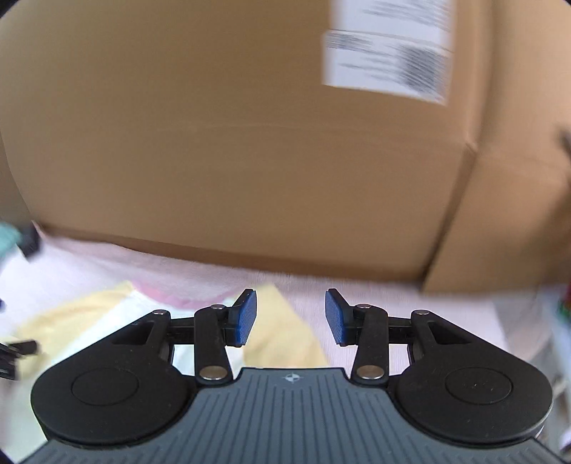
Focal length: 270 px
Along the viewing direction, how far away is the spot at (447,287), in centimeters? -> ~27.3 cm
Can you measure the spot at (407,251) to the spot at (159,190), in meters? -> ~0.279 m
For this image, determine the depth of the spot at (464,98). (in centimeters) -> ~15.9 cm
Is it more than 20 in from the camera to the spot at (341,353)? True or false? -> false
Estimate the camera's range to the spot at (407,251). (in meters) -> ~0.265 m
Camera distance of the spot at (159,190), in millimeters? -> ~272 mm
